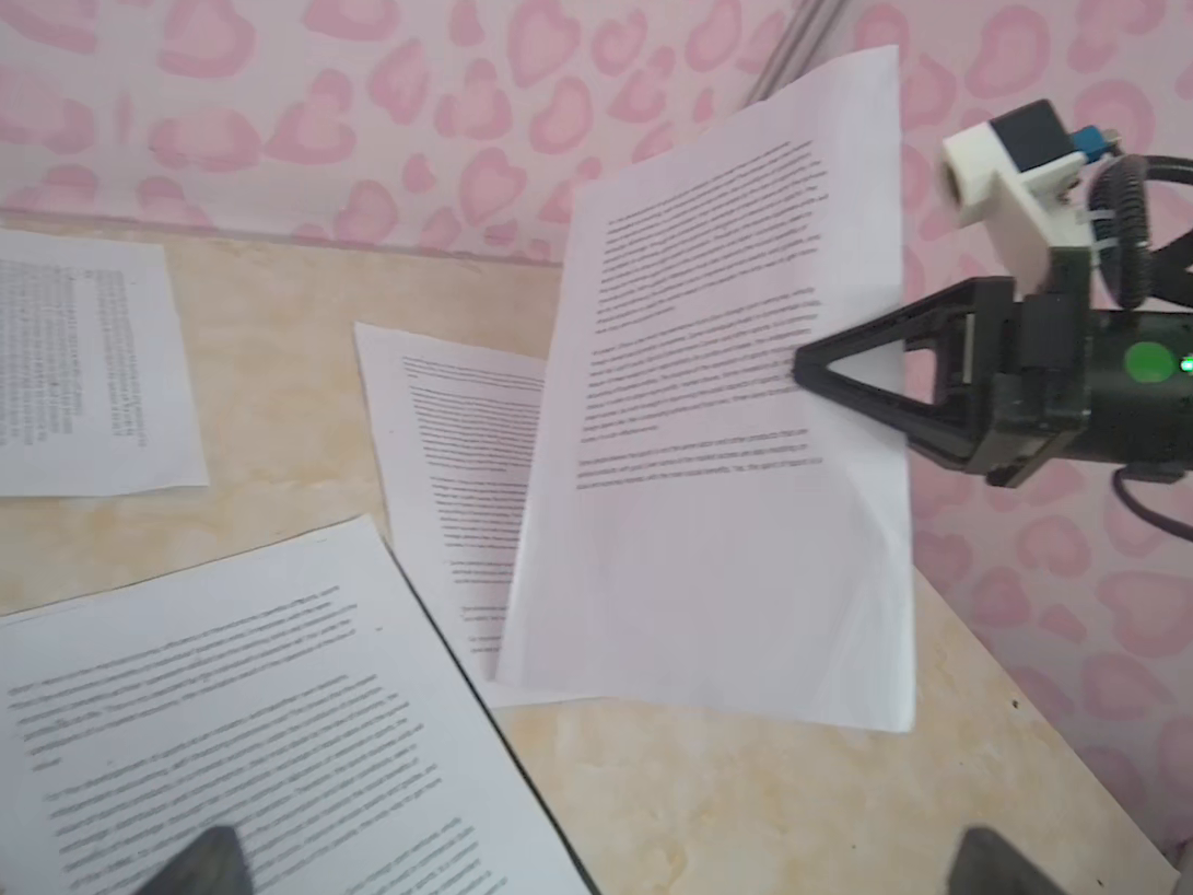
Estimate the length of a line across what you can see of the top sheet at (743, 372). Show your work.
Real size ≈ 29.7 cm
Edge pixels: (704, 705), (776, 94)
Apparent size = √((776 - 704)² + (705 - 94)²) = 615 px
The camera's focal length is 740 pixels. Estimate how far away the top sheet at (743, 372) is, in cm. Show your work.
Distance from the camera = focal length × real size / apparent size = 740 × 29.7 / 615 = 35.7 cm
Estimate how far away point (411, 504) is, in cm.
45.9
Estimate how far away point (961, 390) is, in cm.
28.9
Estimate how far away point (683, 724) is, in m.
0.44
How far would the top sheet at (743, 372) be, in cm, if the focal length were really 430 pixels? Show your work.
Distance from the camera = focal length × real size / apparent size = 430 × 29.7 / 615 = 20.8 cm
